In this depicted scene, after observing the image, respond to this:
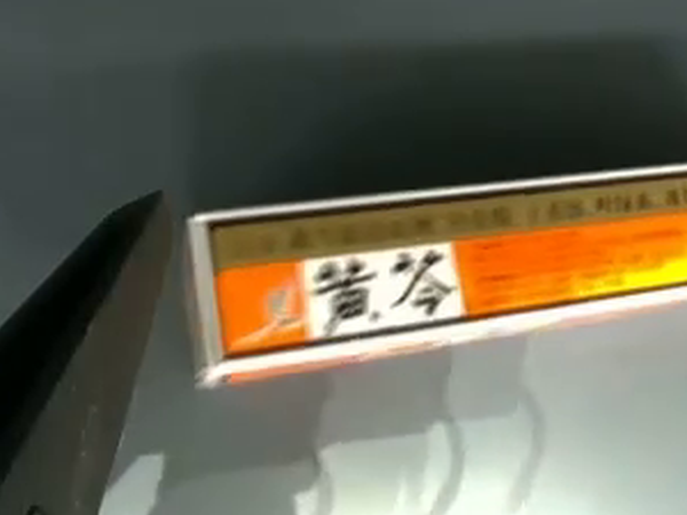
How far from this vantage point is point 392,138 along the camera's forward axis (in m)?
0.24

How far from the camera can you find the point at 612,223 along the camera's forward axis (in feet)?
0.65

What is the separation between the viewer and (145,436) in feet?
0.69

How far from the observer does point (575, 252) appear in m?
0.20

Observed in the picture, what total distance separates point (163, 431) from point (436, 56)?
14.8 centimetres

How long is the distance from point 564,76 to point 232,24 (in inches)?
4.56

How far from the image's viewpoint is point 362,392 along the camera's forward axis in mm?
221

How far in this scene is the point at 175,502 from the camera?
0.21m

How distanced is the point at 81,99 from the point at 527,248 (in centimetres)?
13.7

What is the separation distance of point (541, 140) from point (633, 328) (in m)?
0.07

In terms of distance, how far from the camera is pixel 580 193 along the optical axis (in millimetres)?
200

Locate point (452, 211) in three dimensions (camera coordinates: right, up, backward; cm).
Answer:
(2.9, 1.2, -19.2)

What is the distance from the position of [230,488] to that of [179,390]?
0.03 meters

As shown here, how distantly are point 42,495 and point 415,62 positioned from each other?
198 mm

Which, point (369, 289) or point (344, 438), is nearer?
point (369, 289)

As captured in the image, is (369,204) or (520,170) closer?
(369,204)

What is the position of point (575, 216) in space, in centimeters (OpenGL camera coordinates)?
(6.3, 1.1, -19.8)

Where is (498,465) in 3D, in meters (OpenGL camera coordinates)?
(0.047, -0.062, -0.223)

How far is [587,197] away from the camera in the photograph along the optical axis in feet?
0.65

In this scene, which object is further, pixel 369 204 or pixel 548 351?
pixel 548 351

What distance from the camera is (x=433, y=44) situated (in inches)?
10.03
